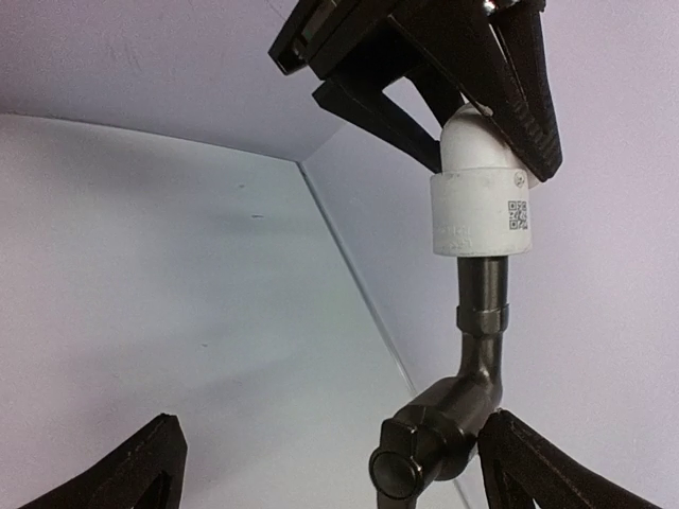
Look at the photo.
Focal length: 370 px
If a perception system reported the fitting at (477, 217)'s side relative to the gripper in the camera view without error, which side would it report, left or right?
right
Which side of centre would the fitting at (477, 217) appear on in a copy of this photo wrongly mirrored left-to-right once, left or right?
left
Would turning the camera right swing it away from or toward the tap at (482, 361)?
toward
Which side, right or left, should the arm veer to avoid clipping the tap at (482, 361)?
left
